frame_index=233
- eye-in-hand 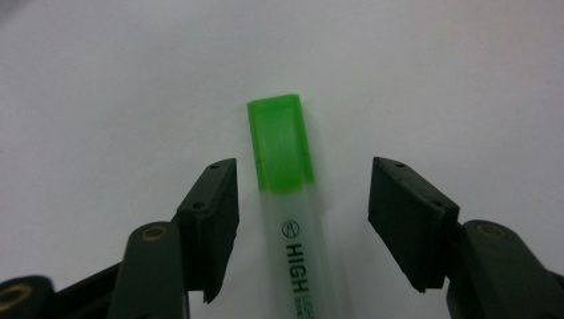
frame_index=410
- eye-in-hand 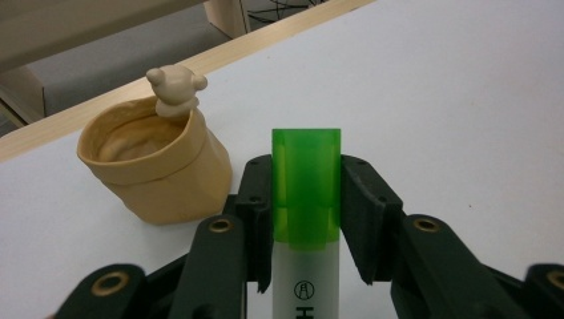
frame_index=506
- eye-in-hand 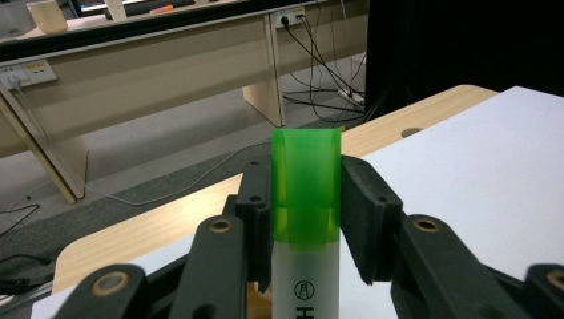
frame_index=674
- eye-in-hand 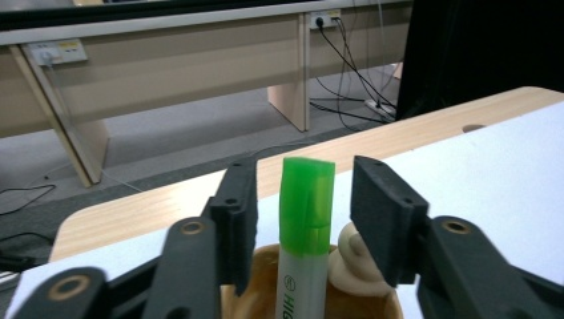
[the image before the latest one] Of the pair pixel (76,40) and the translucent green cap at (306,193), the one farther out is pixel (76,40).
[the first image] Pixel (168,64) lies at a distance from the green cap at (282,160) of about 78 millimetres.
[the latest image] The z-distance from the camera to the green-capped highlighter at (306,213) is 91 millimetres.
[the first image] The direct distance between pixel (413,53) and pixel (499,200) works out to 79 millimetres.
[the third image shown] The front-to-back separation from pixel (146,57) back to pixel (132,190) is 202 millimetres.
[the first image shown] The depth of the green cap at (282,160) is 132 millimetres.
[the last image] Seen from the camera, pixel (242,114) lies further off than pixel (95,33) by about 982 millimetres.
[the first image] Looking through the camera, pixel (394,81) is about 139 millimetres away.
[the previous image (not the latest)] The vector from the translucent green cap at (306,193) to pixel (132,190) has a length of 1650 millimetres.
